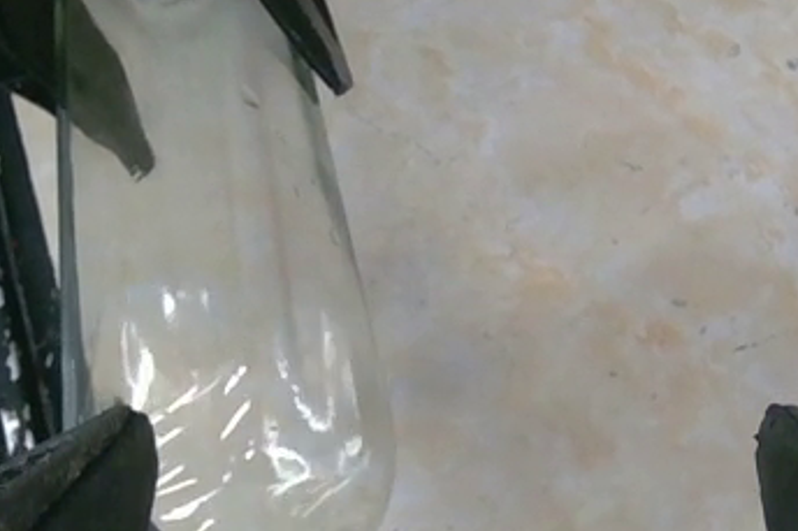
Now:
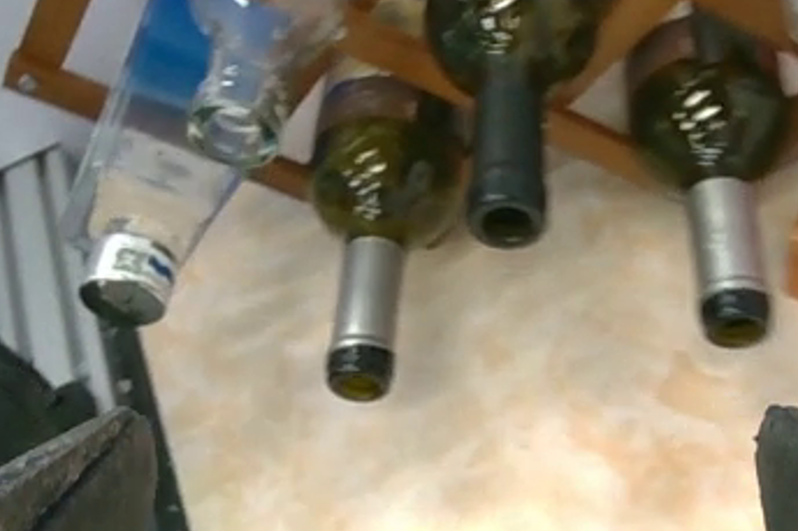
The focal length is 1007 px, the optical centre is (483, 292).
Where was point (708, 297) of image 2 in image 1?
out of view
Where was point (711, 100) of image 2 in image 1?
out of view
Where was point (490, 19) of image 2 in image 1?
out of view
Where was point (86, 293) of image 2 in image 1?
out of view
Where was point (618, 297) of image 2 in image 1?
out of view
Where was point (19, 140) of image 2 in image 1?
out of view
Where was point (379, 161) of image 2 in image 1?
out of view
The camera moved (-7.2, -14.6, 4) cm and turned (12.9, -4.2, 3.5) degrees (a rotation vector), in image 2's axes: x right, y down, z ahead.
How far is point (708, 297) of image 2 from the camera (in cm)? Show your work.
Same point in image 1: out of view, so can't triangulate
Estimated depth ≈ 38.7 cm
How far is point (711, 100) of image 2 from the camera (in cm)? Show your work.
Same point in image 1: out of view, so can't triangulate
Estimated depth ≈ 42.9 cm
